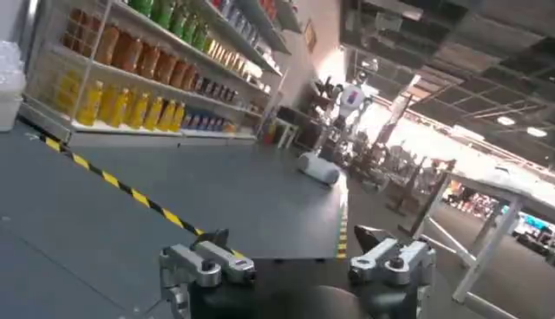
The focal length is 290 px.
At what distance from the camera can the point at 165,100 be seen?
1.99 m

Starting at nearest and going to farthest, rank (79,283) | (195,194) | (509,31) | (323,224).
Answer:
(79,283) < (195,194) < (323,224) < (509,31)

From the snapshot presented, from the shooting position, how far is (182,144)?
243.4 centimetres

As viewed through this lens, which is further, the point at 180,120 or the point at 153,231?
the point at 180,120

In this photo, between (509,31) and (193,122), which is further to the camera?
(509,31)

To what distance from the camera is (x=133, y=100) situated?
174.3 cm

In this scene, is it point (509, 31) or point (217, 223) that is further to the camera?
point (509, 31)

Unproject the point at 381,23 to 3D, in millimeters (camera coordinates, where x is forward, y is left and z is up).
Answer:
(5115, -1818, 2533)

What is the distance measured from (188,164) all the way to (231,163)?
678mm

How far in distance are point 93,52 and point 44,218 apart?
985 mm

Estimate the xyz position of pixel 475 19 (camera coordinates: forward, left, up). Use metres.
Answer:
(3.931, -2.700, 2.014)

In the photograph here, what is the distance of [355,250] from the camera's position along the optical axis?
192.9 centimetres

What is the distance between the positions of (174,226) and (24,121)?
1.03 m

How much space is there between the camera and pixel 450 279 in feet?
7.69

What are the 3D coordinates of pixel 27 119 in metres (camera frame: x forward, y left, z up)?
(1.460, 1.303, 0.236)

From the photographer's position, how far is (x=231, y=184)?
2061 mm

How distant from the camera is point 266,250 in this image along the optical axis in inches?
52.65

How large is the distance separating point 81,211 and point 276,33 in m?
2.56

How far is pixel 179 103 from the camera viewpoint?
6.941ft

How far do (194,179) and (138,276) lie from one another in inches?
39.92

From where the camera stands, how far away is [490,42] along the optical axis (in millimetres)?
4257

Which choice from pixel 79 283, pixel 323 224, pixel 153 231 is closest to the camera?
pixel 79 283

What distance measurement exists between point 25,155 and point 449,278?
2.88 metres
